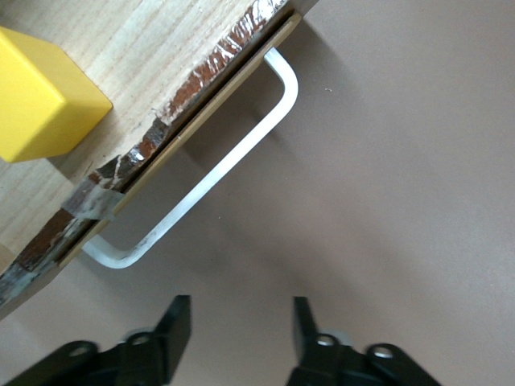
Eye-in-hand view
Compared with the fingertips, the white handle at pixel (202, 188) sits off to the side by 24 millimeters left.
In the end effector's frame, the white handle at pixel (202, 188)'s up/down displacement from the approach line is 65 millimeters up.
